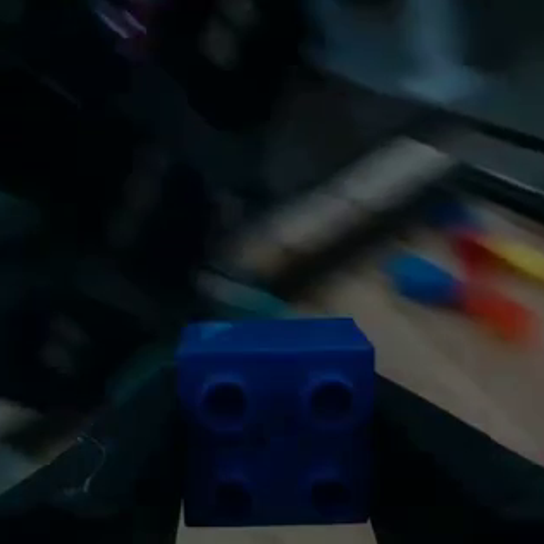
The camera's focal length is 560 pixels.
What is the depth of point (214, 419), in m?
0.088
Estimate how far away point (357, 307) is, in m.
0.603
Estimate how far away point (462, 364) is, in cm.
48.8
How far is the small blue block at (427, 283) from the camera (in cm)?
53.8
